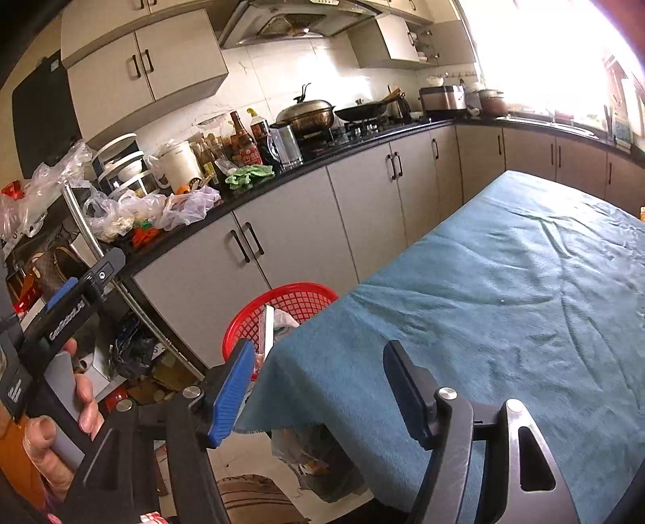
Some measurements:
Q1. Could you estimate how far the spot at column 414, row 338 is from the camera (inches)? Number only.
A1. 8.6

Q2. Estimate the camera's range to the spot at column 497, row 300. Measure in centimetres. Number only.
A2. 21.3

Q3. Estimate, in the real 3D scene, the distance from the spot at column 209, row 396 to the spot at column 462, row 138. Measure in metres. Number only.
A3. 1.853

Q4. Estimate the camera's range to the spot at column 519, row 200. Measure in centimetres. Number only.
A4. 34.8

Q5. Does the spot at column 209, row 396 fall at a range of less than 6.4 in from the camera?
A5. yes

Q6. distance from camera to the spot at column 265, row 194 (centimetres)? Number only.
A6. 78.5

